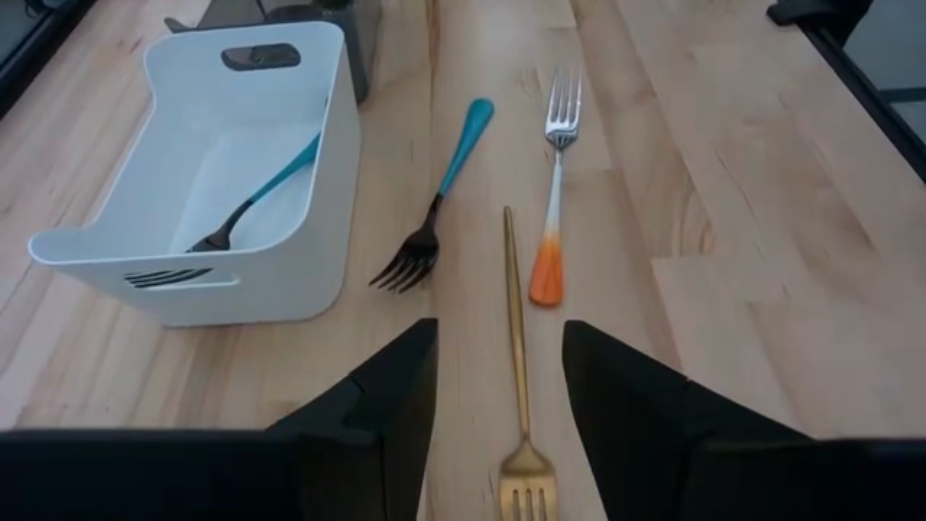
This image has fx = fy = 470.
1. A gripper heading camera-right to come level with the blue-handled fork at (413, 262) halts here. Which error is this, overshot or stopped short?
overshot
2. Scanning this photo from bottom to top, which of the handle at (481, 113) or the blue-handled fork at (413, 262) do you reach last?
the handle
